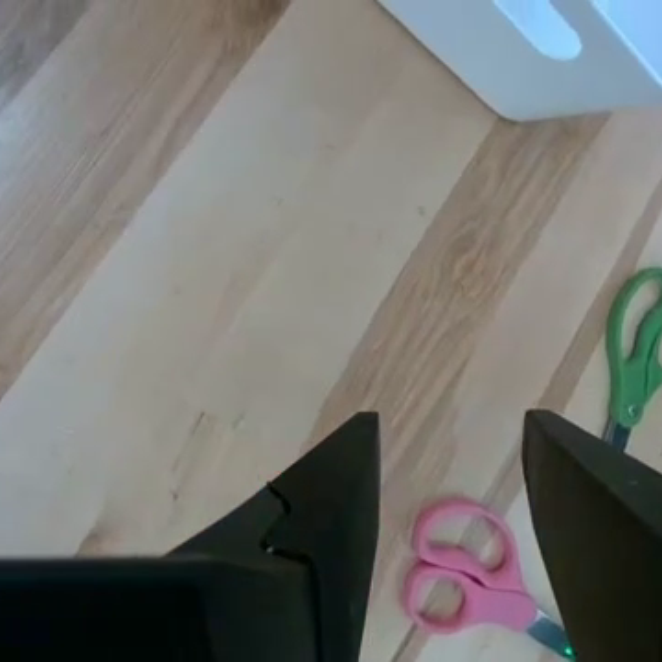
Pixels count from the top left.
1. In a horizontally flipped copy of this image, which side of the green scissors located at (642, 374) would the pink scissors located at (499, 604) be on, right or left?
right
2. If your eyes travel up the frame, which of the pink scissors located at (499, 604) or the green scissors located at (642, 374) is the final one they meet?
the green scissors
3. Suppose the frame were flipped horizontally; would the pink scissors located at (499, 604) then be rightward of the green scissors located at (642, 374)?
yes
